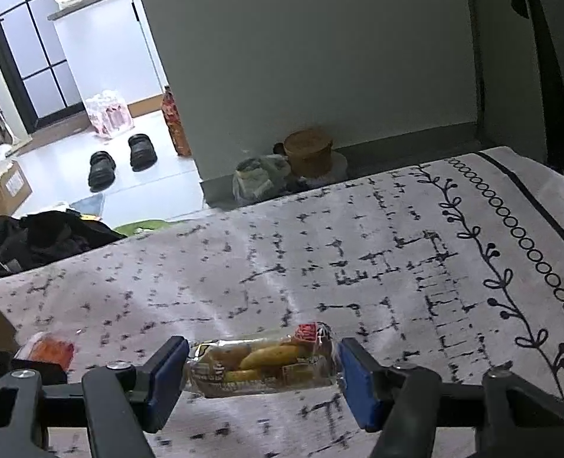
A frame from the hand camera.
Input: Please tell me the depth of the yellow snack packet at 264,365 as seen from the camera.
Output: 13.2 centimeters.
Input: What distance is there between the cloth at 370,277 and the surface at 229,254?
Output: 11.1 centimeters.
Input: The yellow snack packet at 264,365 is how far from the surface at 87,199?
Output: 166.8 centimeters.
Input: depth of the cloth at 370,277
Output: 27.0 centimeters.
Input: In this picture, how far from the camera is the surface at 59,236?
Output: 106.2 centimeters.
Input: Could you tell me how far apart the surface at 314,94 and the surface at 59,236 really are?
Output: 81.4 centimeters.
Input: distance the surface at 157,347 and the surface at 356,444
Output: 14.8 centimeters.
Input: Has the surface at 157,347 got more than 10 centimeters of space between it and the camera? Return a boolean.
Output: True
